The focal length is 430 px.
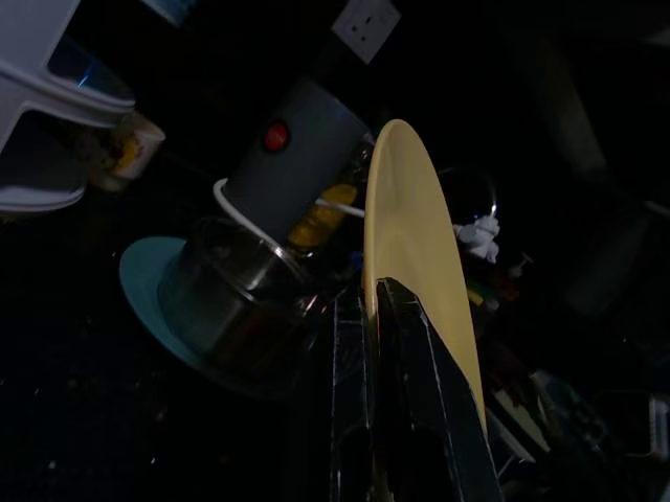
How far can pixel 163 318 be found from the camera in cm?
32.7

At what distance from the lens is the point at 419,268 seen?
0.715 ft

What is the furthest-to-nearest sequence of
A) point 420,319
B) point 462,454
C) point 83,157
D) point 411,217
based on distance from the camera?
point 83,157, point 411,217, point 420,319, point 462,454

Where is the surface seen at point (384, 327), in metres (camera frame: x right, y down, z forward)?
(0.009, 0.017, 0.087)

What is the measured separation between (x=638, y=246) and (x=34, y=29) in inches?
48.58

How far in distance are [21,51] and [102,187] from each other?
22.5cm

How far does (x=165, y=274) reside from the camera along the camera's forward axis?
362 millimetres

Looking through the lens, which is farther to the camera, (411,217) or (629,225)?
(629,225)

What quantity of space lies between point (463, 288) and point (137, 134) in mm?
398

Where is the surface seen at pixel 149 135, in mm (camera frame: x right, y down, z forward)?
(-218, -127, 478)

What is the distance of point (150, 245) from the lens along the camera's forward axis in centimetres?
39.8

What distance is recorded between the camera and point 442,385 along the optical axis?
7.1cm

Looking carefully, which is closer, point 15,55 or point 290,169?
point 15,55

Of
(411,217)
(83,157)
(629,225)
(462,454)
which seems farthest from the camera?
(629,225)

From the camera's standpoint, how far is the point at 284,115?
1.883 ft

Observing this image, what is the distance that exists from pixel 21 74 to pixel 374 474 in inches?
12.60

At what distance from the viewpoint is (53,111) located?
298mm

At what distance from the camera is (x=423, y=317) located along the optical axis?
87 millimetres

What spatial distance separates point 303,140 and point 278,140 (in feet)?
0.11

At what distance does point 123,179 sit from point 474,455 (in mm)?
505

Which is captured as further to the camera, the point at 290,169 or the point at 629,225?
the point at 629,225

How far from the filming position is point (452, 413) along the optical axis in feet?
0.22

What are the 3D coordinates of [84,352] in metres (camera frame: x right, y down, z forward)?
(-0.158, 0.066, 0.257)
